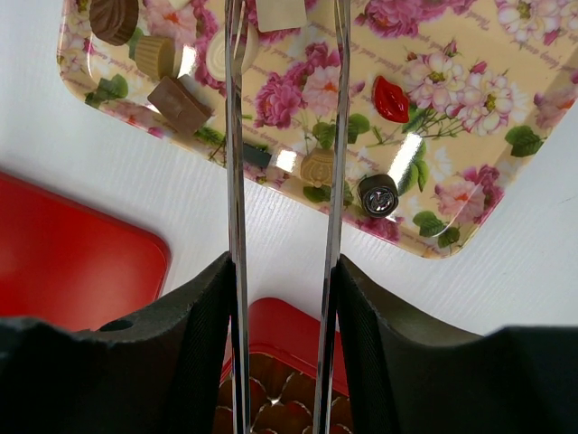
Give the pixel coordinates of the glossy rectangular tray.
x=452, y=136

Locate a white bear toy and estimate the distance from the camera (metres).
I can't answer that: there isn't a white bear toy in the photo.

